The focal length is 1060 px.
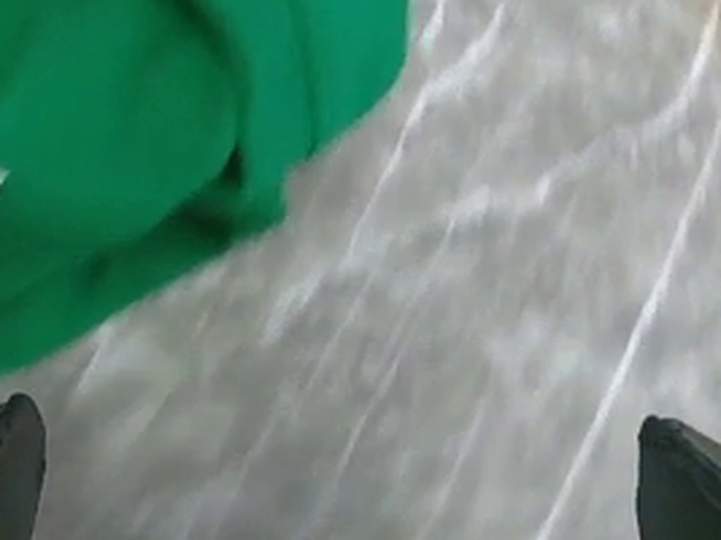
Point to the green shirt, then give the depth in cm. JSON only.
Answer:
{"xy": [125, 155], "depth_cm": 17.6}

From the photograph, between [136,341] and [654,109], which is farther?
[654,109]

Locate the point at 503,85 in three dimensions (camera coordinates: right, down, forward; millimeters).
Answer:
(40, -52, 297)

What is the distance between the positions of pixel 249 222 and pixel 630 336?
0.459 feet

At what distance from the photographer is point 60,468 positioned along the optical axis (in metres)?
0.227

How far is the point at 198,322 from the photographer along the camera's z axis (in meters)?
0.245

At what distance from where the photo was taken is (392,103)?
0.906ft

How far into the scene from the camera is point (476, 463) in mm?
292

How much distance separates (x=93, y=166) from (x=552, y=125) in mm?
168

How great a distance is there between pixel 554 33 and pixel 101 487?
0.589 ft

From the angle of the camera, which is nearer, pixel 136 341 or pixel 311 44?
pixel 311 44

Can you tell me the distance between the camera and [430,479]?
0.283 meters

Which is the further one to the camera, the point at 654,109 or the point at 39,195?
the point at 654,109

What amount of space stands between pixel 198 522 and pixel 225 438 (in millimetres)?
20

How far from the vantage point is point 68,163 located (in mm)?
173

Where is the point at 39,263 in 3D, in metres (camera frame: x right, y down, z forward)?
(-0.062, -0.001, 0.206)

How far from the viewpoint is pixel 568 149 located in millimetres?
312

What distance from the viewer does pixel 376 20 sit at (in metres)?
0.200
